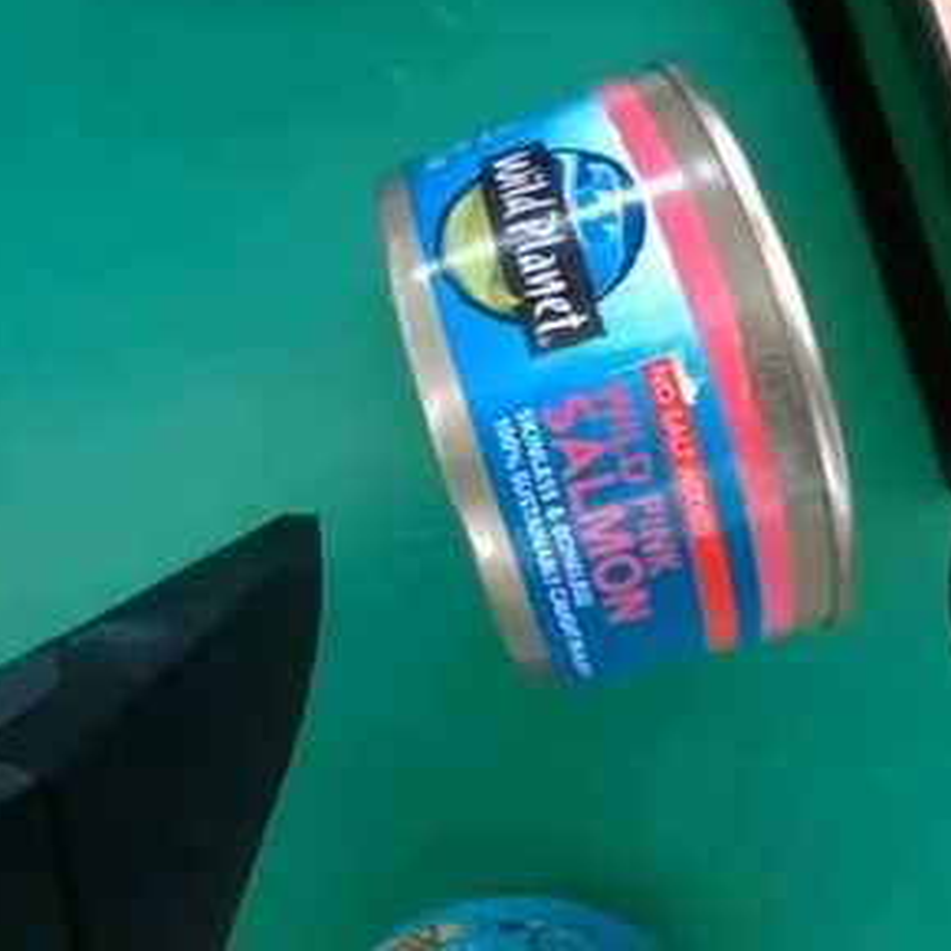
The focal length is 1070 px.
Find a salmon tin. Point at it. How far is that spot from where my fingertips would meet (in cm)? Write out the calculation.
Where the fingertips would meet: pixel (606, 556), depth ≈ 11.0 cm
Salmon tin: pixel (621, 368), depth ≈ 12.1 cm
Ahead = object depth - fingertip depth = 12.1 - 11.0 = 1.1 cm
Right of the fingertips ≈ 0.3 cm
Down from the fingertips ≈ -1.9 cm
Straight-line distance = √(ahead² + right² + down²) = √(1.1² + 0.3² + (-1.9)²) = 2.2 cm
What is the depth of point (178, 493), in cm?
19.7
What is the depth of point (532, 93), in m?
0.209
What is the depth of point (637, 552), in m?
0.124
